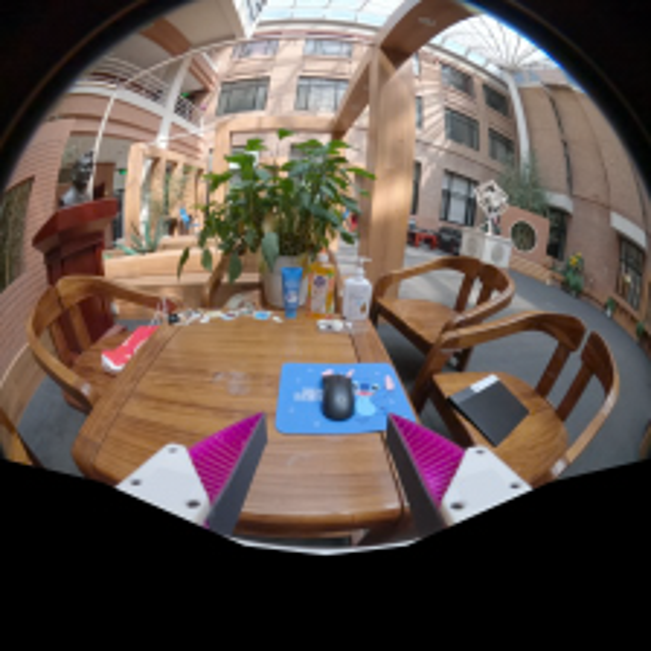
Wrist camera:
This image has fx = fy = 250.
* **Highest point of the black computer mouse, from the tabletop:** 0.040 m
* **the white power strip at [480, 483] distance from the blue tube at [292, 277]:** 0.737 m
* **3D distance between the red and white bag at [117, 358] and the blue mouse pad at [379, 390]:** 0.868 m
